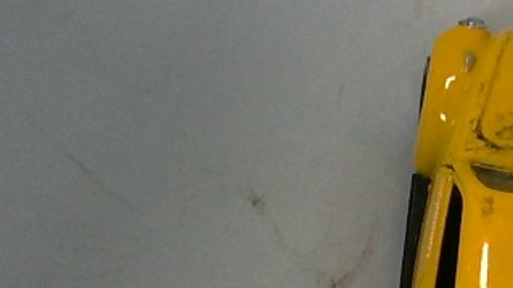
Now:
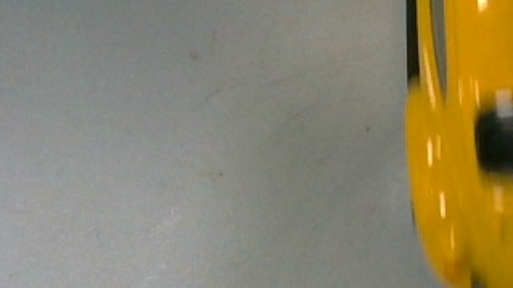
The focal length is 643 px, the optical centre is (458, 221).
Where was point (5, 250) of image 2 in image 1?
out of view
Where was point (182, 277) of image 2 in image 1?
out of view
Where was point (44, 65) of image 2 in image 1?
out of view
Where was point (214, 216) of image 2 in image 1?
out of view
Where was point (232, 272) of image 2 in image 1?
out of view
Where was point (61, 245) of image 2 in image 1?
out of view
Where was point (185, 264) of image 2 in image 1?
out of view
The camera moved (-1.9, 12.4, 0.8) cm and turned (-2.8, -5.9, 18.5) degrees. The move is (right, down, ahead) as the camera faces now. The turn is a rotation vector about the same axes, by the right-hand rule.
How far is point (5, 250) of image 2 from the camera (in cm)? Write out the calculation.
Same point in image 1: out of view, so can't triangulate
Estimated depth ~ 10.4 cm
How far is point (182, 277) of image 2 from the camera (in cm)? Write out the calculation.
Same point in image 1: out of view, so can't triangulate
Estimated depth ~ 10.5 cm
